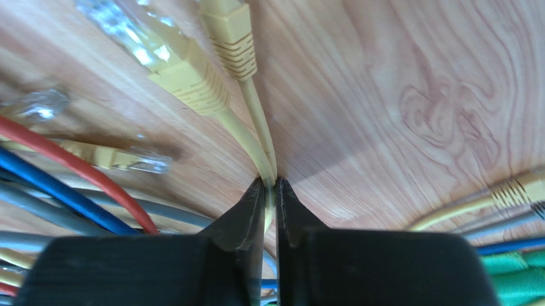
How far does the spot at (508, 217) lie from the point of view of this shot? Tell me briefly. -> Roughly 18.4 centimetres from the viewpoint.
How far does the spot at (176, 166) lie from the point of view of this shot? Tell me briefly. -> Roughly 13.7 centimetres from the viewpoint.
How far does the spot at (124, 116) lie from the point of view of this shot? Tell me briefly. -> Roughly 11.3 centimetres from the viewpoint.
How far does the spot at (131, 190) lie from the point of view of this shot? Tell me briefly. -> Roughly 15.1 centimetres from the viewpoint.
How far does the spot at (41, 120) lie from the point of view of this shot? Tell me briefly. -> Roughly 11.2 centimetres from the viewpoint.
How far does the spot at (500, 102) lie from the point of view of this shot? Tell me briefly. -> Roughly 11.2 centimetres from the viewpoint.
